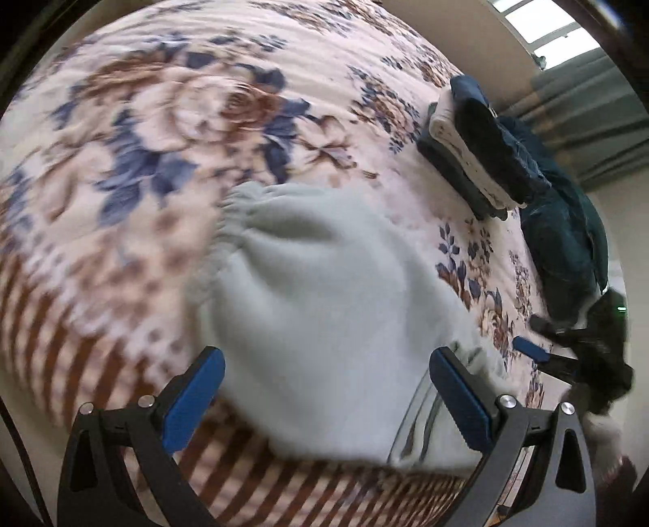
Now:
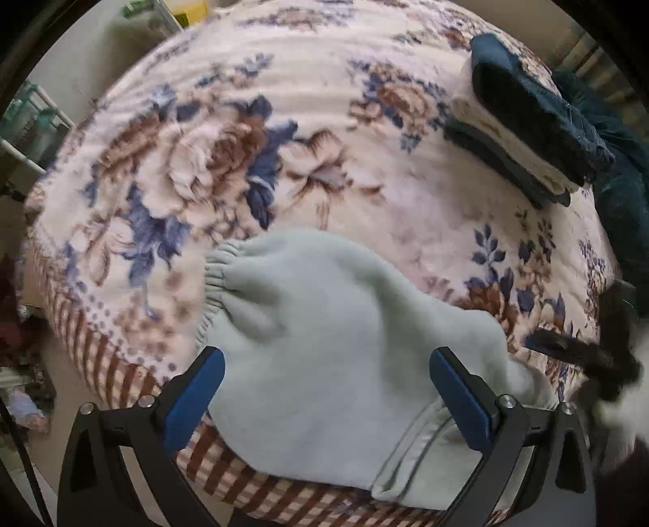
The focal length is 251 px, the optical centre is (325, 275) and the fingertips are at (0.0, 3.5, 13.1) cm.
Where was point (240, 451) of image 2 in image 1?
[258, 421]
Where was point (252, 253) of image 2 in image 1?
[286, 194]
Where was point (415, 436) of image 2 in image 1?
[423, 397]
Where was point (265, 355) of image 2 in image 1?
[287, 310]
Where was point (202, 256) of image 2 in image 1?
[207, 198]
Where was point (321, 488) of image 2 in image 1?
[335, 471]
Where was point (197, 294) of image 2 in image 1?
[199, 239]
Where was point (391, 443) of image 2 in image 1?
[402, 409]
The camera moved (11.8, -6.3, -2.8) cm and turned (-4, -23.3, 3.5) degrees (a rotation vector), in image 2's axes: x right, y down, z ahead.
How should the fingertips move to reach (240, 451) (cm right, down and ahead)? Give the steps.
Match in image 1: (258, 421)
Lens distortion: too large to triangulate
Estimated depth ≈ 19.9 cm
Right of the camera ≈ -8.7 cm
Down from the camera ≈ 18.1 cm
Offset = (right, down, depth) − fingertips = (-8.7, 18.1, 19.9) − (0.0, 3.5, 13.1) = (-8.7, 14.6, 6.8) cm
Between the fingers? no
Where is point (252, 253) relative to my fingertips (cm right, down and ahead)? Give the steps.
Match in image 1: (286, 194)
Lens distortion: small
With the camera's turn undone = (286, 194) rotated by (4, 23.3, -3.5) degrees = (384, 172)
Shift in x = 384 − 252 = 132 px
Pixels from centre = 384 − 325 = 59 px
Depth = (focal length × move right − pixels from centre × move ahead) ÷ shift = (251 × 11.8 − 59 × (-2.8)) ÷ 132 = (2961.8 − (-165.2)) ÷ 132 = 3127 ÷ 132 = 23.7 cm
Right of the camera ≈ -7.1 cm
Down from the camera ≈ -2.2 cm
Offset = (right, down, depth) − fingertips = (-7.1, -2.2, 23.7) − (0.0, 3.5, 13.1) = (-7.1, -5.7, 10.6) cm
Between the fingers? no
